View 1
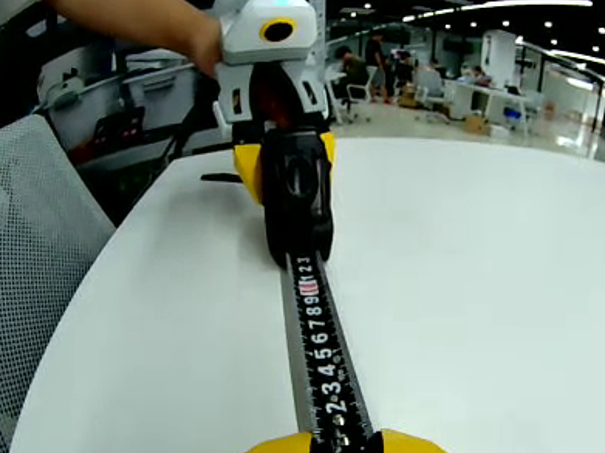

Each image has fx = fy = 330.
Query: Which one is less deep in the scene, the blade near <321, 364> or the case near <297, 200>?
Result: The blade.
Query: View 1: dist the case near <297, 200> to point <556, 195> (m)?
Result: I get 0.351 m.
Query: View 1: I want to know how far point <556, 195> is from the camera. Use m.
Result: It's roughly 0.334 m from the lens.
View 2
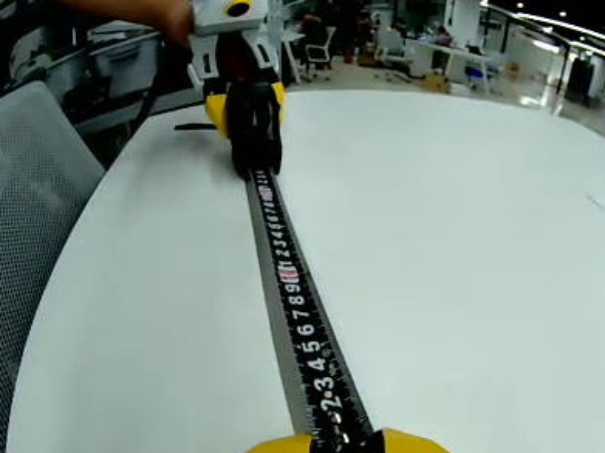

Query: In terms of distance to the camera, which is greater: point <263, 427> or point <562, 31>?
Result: That would be point <562, 31>.
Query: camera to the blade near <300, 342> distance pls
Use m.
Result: Approximately 0.148 m.
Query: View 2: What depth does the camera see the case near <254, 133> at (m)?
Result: About 0.294 m.
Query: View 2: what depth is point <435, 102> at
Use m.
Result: Estimated at 0.575 m.
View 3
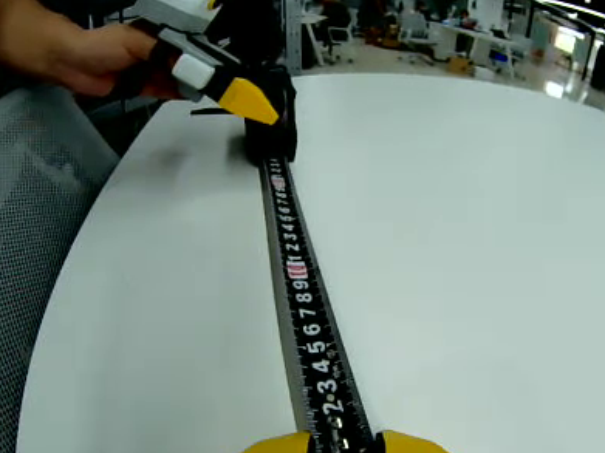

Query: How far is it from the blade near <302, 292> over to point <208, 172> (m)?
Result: Around 0.188 m.
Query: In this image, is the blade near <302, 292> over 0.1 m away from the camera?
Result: Yes
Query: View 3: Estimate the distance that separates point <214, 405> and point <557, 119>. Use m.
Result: Looks like 0.633 m.
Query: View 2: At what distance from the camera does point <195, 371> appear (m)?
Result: That's 0.141 m.
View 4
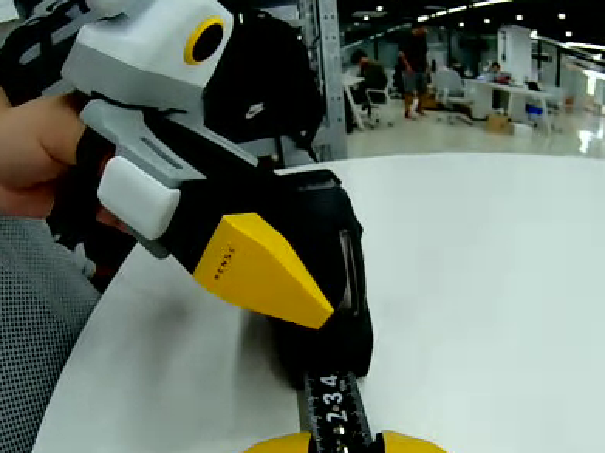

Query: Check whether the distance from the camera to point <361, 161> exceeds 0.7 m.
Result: No
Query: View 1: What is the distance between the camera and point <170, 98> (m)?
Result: 1.133 m.
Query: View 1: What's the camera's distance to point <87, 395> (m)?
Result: Roughly 0.136 m from the viewpoint.
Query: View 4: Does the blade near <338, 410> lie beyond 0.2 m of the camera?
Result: No
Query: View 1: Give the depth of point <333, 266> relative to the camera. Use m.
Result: Depth: 0.232 m.
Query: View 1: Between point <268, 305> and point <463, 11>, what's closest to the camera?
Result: The nearer one is point <268, 305>.
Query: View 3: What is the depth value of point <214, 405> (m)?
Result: It's about 0.126 m away.
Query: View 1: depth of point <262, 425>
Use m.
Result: About 0.125 m.
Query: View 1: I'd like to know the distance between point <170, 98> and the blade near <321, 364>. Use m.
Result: Roughly 1.261 m.
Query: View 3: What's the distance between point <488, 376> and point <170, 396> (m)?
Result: 0.150 m or so.
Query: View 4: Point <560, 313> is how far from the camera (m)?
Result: Close to 0.159 m.
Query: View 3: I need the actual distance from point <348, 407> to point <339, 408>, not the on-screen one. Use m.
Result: Close to 0.004 m.
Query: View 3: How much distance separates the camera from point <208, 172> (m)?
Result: The depth is 0.308 m.
